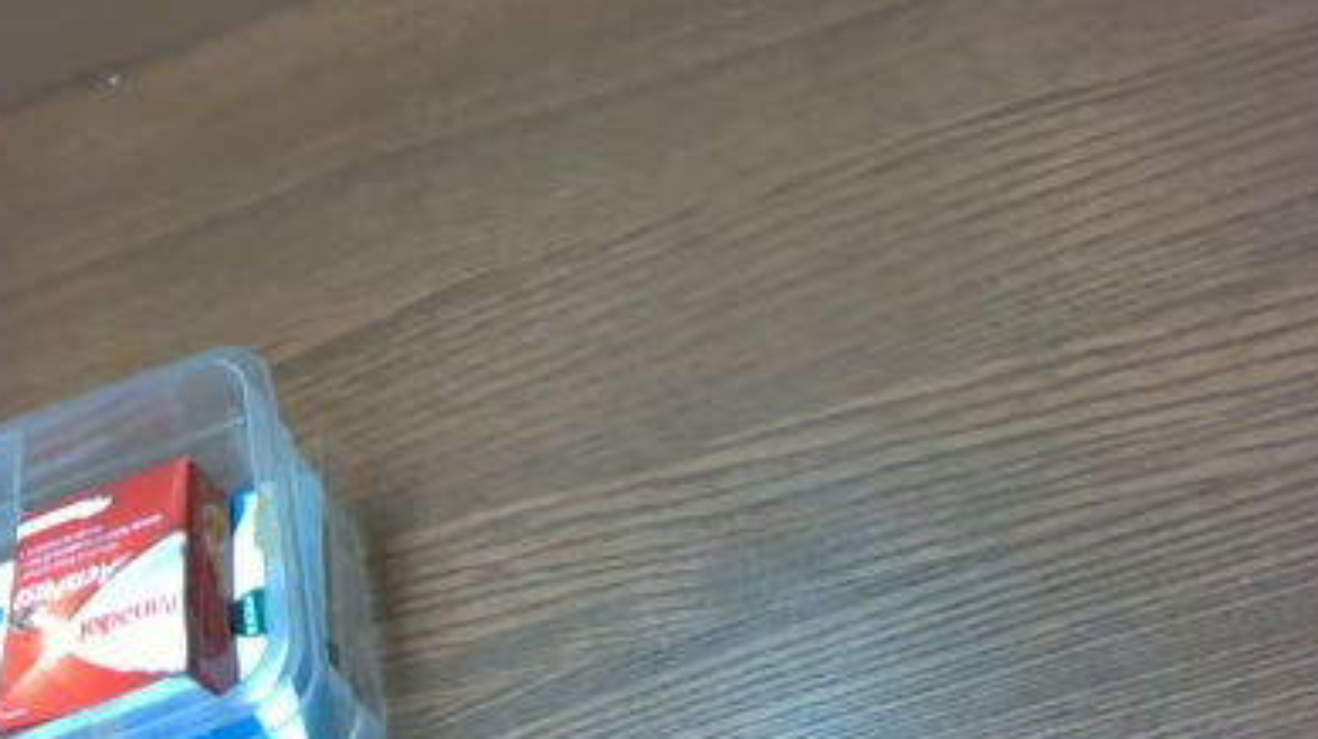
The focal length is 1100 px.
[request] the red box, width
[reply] ~0.072 m
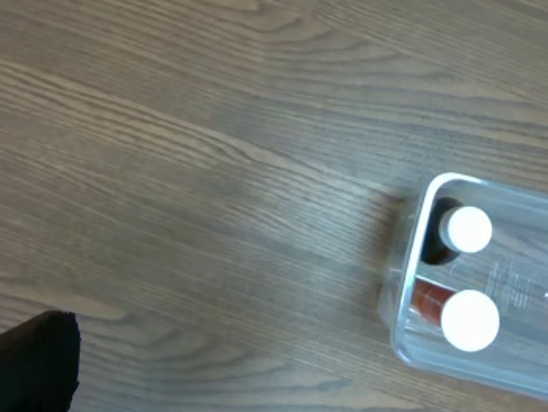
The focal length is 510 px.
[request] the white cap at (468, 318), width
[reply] ~0.033 m
